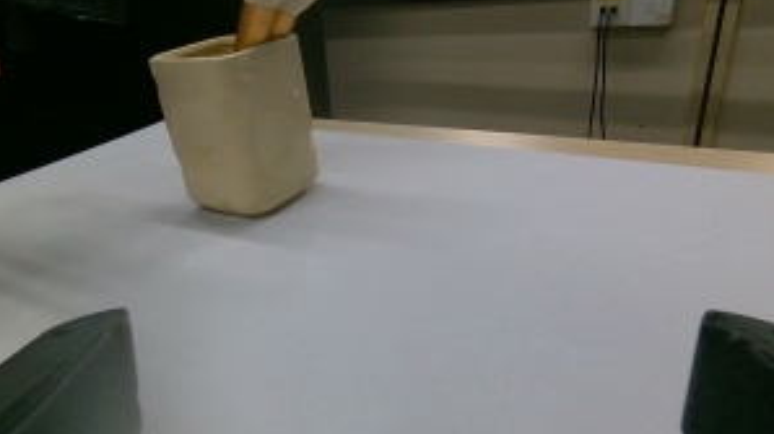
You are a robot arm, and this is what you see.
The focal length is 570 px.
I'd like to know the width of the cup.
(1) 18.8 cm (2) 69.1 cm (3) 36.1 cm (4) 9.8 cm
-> 4
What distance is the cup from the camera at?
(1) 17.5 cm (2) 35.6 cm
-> 2
